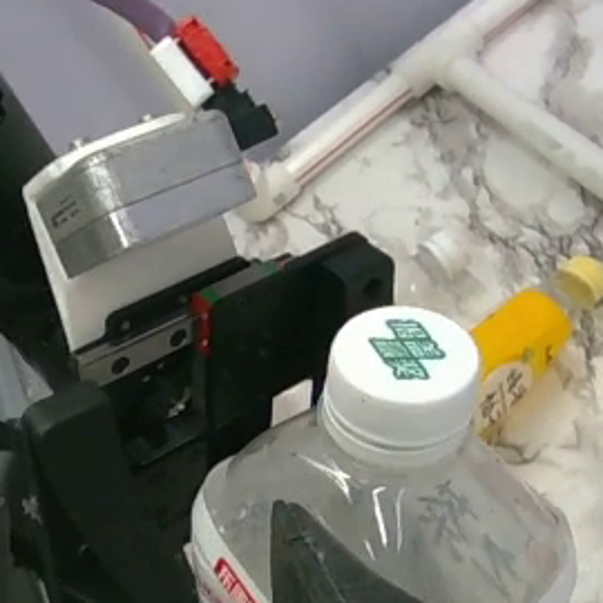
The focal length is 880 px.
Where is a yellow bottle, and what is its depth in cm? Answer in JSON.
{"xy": [519, 338], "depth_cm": 50.7}
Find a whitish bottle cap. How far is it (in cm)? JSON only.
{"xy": [400, 387], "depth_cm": 16.7}
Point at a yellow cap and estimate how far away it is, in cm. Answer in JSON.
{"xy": [584, 278], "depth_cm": 53.1}
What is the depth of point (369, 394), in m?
0.167
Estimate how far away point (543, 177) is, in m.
0.623
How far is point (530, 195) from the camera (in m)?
0.623
